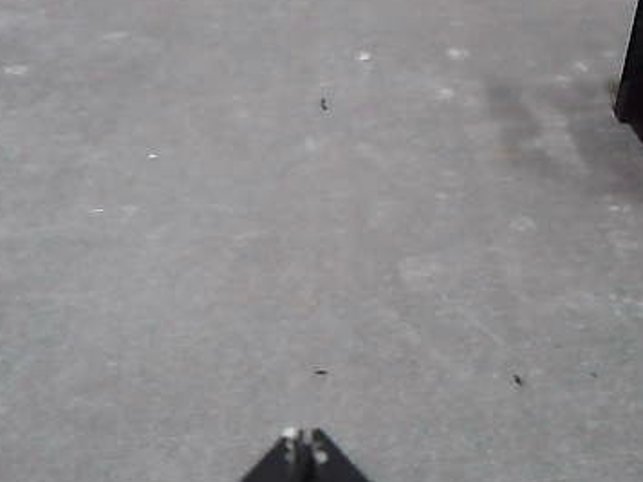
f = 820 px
[request] How far does the surface at (457, 454) lie from the point of view of this shot, in centimeters? Number only.
[reply] 27.5
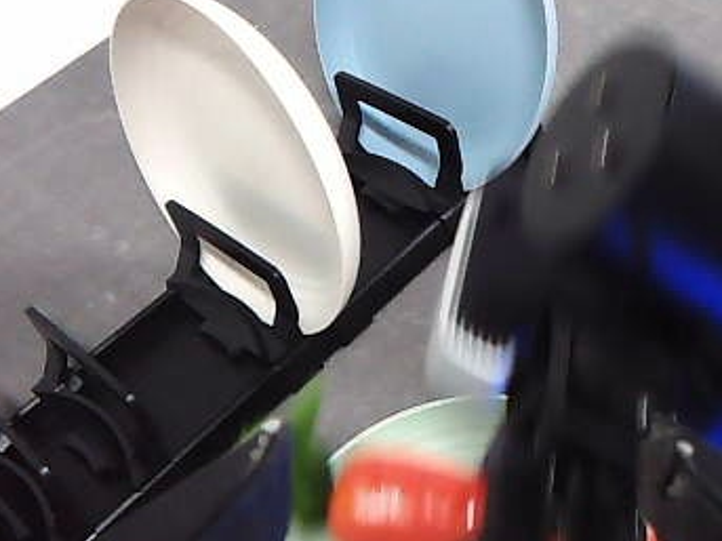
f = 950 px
[request] How far does the surface at (70, 234) lie from the point of view of this shot, in centimeters? Number only.
[reply] 71.4
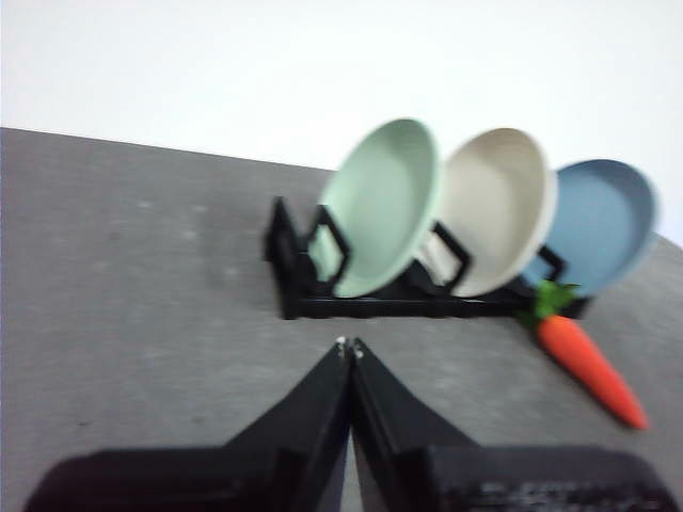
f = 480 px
[request] How far does the green plate located at (381, 206) lie from the point of view of this shot, in centimeters? Number only.
[reply] 55.3
